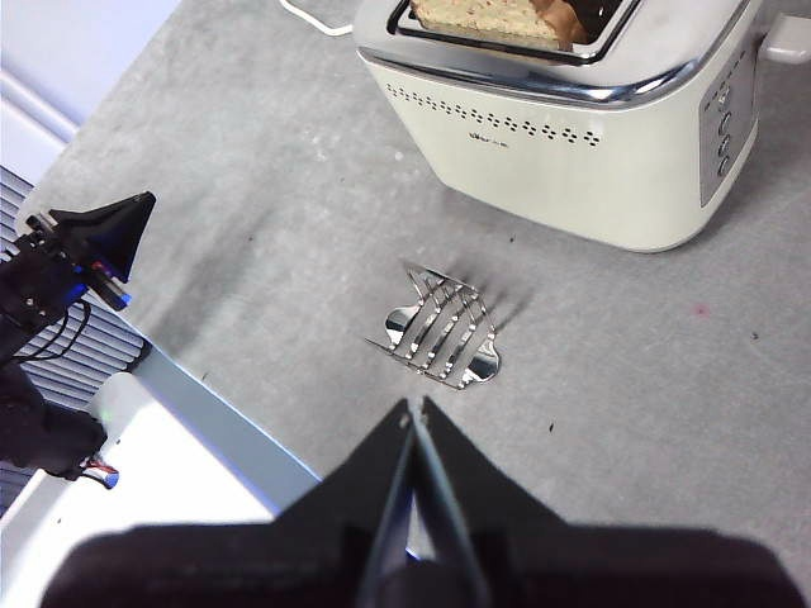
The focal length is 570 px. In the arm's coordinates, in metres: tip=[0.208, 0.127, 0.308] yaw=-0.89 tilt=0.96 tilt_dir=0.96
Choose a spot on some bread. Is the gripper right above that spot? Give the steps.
Bread: at (536, 24)
Spot straight below the gripper: (582, 575)
Offset right in the image ~ 0.033 m (measured in the arm's xy plane; from this camera angle, the point appears left of the landing spot)
Offset up in the image ~ 0.254 m
Image right, in the arm's axes = (cos(yaw), sin(yaw)) = (cos(-0.89), sin(-0.89)) = (0.629, -0.777)
Image up, in the arm's axes = (-sin(yaw), cos(yaw)) = (0.777, 0.629)
Move = offset right * image right + offset up * image up = 0.033 * (0.629, -0.777) + 0.254 * (0.777, 0.629) = (0.218, 0.134) m
Goal = tip + move = (0.208, 0.127) + (0.218, 0.134) = (0.426, 0.261) m
Length of the move = sqrt(0.218**2 + 0.134**2) = 0.256 m
Lined up (within 0.02 m)? 0.256 >= 0.02, so no
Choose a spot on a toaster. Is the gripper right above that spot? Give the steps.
Toaster: at (615, 139)
Spot straight below the gripper: (582, 575)
Offset right in the image ~ 0.064 m
Offset up in the image ~ 0.201 m
Image right, in the arm's axes = (cos(yaw), sin(yaw)) = (cos(-0.89), sin(-0.89)) = (0.629, -0.777)
Image up, in the arm's axes = (-sin(yaw), cos(yaw)) = (0.777, 0.629)
Move = offset right * image right + offset up * image up = 0.064 * (0.629, -0.777) + 0.201 * (0.777, 0.629) = (0.196, 0.077) m
Goal = tip + move = (0.208, 0.127) + (0.196, 0.077) = (0.404, 0.204) m
Length of the move = sqrt(0.196**2 + 0.077**2) = 0.211 m
Lined up (within 0.02 m)? 0.211 >= 0.02, so no
